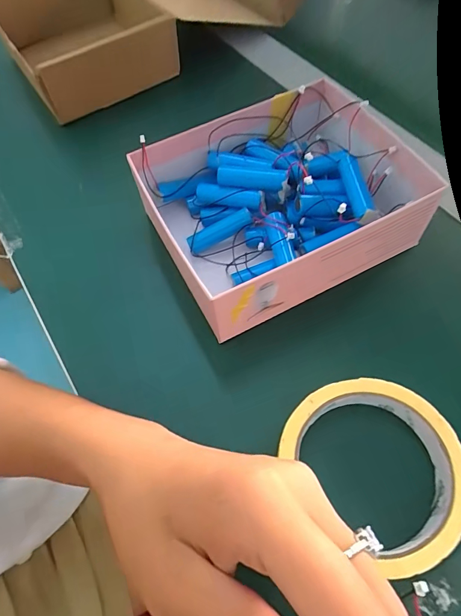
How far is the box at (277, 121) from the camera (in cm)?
27.9
